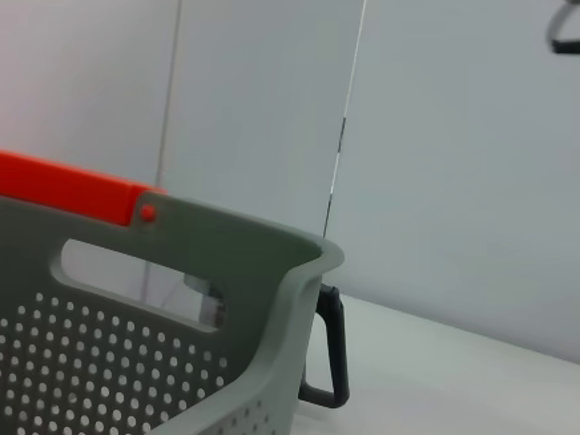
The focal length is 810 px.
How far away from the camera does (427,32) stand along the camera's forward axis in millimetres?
906

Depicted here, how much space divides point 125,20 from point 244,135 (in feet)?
0.677

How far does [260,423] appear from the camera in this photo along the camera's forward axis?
0.317 meters

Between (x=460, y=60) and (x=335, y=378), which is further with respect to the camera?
(x=460, y=60)

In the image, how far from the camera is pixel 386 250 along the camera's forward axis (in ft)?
3.158

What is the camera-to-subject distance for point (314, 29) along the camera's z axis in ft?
2.711

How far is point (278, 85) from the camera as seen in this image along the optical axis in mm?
783

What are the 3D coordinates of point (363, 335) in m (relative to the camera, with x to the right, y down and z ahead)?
(0.077, 0.123, 0.839)

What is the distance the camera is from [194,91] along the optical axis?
2.119ft

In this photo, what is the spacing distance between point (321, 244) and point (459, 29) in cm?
59.8

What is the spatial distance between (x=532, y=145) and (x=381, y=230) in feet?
0.659

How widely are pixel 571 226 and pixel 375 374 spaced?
11.40 inches

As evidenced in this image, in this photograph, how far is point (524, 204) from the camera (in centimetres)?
88.4

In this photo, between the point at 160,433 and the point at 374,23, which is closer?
the point at 160,433

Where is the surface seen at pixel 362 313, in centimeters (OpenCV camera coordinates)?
(8.2, 10.8, 91.3)

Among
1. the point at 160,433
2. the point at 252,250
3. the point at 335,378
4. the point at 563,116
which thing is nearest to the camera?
the point at 160,433

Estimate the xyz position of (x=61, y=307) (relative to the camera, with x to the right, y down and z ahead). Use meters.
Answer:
(-0.125, 0.050, 0.450)

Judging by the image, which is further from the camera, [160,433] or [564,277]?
[564,277]

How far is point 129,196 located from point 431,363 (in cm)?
45.1

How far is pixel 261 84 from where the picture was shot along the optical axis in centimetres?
74.7

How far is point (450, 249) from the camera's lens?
92.7 centimetres

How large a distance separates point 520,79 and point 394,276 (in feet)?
0.879

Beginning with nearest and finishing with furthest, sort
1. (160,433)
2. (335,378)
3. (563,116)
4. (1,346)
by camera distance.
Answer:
(160,433), (1,346), (335,378), (563,116)
